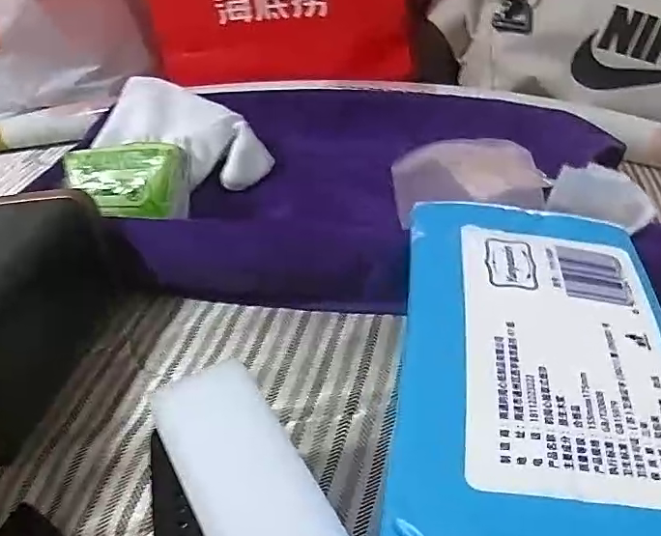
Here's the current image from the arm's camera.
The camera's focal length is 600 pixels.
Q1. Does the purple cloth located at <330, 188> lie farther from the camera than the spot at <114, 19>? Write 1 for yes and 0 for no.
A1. 0

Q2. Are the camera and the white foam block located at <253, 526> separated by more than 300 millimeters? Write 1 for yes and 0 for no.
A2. 0

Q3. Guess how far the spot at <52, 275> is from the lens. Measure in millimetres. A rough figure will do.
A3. ~233 millimeters.

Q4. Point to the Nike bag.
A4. <630, 43>

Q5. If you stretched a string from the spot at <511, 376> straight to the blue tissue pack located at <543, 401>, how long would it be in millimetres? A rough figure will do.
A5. ~12 millimeters.

